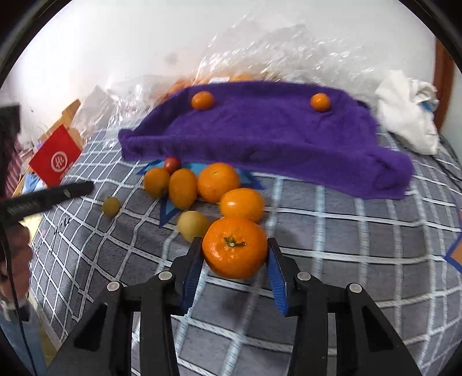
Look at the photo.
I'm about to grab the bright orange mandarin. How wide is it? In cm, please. 3.9cm.
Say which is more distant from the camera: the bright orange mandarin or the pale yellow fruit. The pale yellow fruit.
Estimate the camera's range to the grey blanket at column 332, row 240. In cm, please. 12.8cm.
